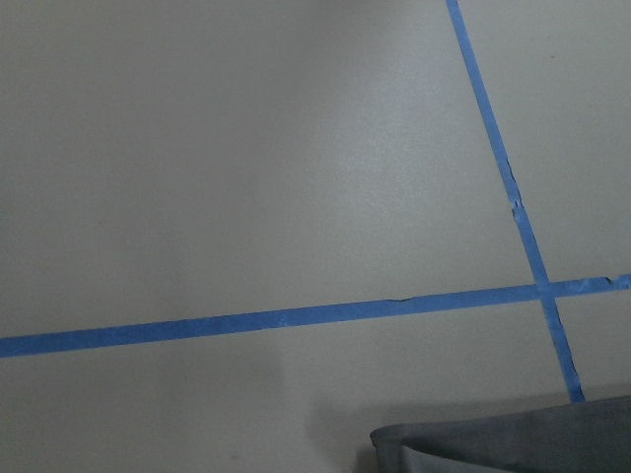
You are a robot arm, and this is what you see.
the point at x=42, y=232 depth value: 0.257 m
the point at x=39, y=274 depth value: 0.249 m
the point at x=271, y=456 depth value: 0.234 m
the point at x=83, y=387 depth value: 0.232 m
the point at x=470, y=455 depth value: 0.246 m
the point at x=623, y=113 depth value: 0.356 m
